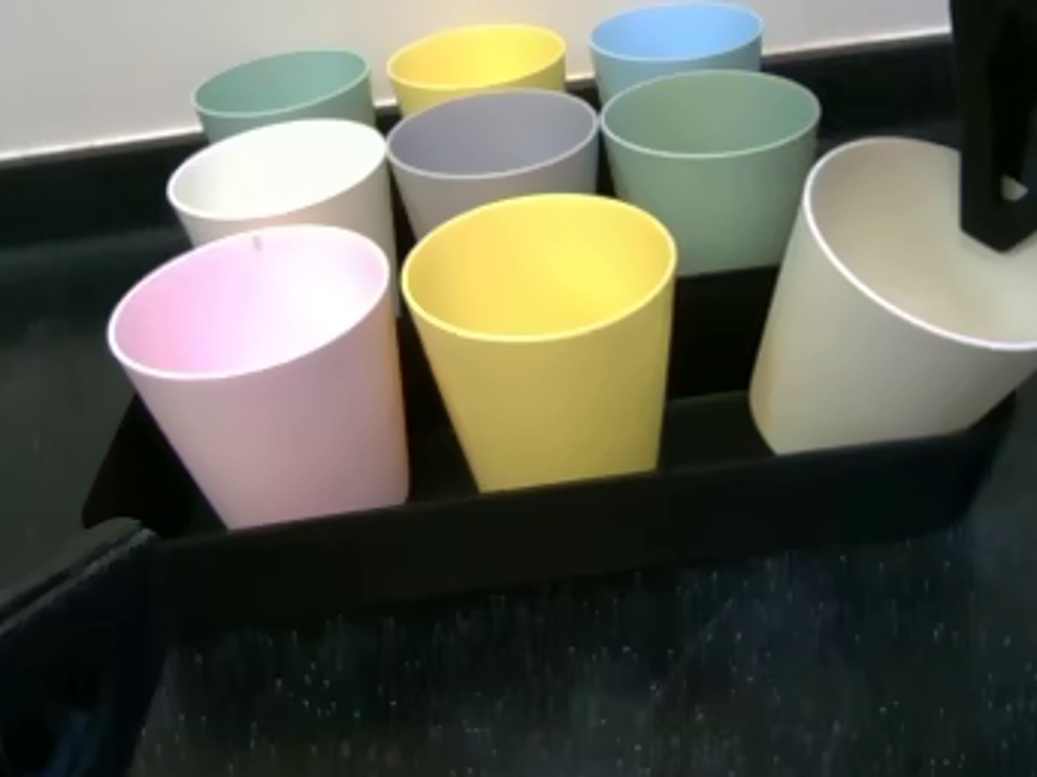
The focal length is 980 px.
- grip width for the pink cup: 6.4 centimeters
- measured depth of the black tray: 26.6 centimeters
- depth to the pink cup: 23.4 centimeters
